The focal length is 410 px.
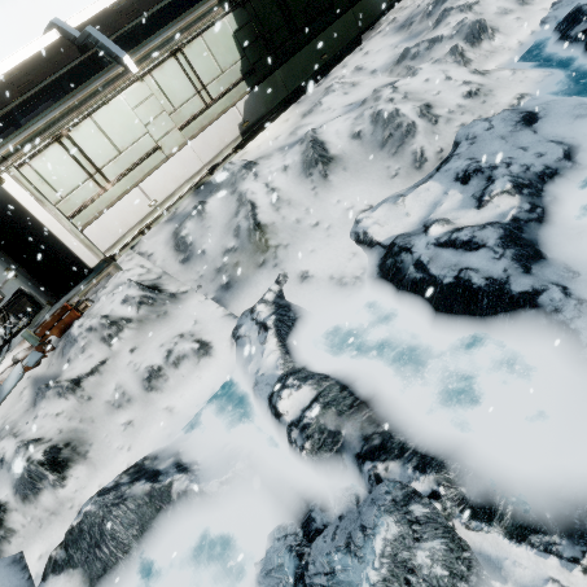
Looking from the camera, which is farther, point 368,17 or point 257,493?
point 368,17

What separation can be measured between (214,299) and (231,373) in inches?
77.0

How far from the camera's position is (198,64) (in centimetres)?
1130

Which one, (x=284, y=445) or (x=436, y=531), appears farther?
(x=284, y=445)

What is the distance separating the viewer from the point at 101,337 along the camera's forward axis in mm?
7912

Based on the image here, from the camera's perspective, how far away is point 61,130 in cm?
983

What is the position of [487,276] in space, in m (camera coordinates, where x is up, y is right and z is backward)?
(0.20, 2.46, -5.15)

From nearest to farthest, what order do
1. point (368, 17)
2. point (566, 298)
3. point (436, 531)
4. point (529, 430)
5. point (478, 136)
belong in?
point (436, 531) → point (529, 430) → point (566, 298) → point (478, 136) → point (368, 17)

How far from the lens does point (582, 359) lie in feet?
13.8

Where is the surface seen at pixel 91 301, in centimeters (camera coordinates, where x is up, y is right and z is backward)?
(-20, -446, -941)

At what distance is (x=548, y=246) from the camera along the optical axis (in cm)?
538

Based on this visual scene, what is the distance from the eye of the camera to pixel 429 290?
5.73 m

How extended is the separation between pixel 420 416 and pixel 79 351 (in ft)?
20.8

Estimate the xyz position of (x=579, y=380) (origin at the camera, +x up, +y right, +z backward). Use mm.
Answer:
(-911, 2990, -4146)

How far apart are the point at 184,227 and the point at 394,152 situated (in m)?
5.00

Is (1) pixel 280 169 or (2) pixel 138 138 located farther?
(2) pixel 138 138

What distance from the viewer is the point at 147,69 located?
10613mm

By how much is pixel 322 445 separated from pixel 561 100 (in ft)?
25.1

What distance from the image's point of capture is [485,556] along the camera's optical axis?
3.31 meters

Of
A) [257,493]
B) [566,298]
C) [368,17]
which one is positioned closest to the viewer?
[566,298]

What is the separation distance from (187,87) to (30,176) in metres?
4.44

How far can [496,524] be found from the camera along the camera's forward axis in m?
3.41

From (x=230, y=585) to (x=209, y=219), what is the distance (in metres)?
7.24
